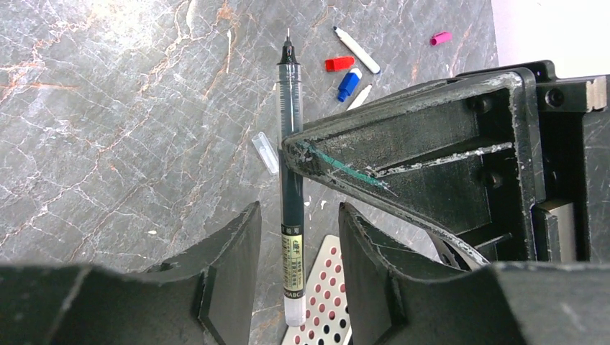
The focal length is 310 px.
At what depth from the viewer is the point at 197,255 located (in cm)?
8.5

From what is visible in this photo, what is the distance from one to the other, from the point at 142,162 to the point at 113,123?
3.3 centimetres

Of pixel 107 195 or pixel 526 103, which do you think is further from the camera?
pixel 107 195

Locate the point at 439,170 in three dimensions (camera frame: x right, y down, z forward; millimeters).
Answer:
(55, -1, 125)

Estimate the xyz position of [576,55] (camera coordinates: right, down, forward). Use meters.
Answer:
(0.530, -0.229, 0.599)

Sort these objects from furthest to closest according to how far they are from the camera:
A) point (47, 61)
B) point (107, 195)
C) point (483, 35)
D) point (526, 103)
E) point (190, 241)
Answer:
point (483, 35)
point (190, 241)
point (107, 195)
point (47, 61)
point (526, 103)

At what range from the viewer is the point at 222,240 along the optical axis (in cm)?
9.7

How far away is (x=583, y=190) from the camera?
0.106 meters

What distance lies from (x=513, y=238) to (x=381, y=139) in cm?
6.7

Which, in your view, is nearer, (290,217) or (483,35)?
(290,217)

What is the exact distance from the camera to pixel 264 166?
296 mm

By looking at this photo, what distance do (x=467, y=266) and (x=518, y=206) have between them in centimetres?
3.8

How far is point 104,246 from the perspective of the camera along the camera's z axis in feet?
0.721

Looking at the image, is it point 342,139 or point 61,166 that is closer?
point 342,139

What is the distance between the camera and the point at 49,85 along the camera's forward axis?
185 millimetres

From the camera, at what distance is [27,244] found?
192 millimetres

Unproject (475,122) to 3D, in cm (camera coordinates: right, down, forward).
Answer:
(6.7, -2.0, 12.1)

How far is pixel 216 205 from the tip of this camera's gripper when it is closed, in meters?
0.143

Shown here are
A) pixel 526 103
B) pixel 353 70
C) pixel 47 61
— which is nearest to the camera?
pixel 526 103

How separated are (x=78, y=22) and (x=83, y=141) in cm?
7.2

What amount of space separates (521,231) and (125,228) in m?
0.241

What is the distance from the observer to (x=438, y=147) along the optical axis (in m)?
0.122

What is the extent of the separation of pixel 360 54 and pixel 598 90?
27.5cm

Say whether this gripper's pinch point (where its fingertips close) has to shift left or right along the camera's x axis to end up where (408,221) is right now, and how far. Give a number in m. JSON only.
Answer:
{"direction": "right", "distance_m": 0.043}

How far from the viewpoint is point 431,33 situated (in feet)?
1.442

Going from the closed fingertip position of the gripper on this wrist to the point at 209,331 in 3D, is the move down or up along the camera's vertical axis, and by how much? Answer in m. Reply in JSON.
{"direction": "down", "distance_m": 0.016}

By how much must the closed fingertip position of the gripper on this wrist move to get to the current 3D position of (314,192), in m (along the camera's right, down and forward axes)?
(0.014, 0.005, 0.198)
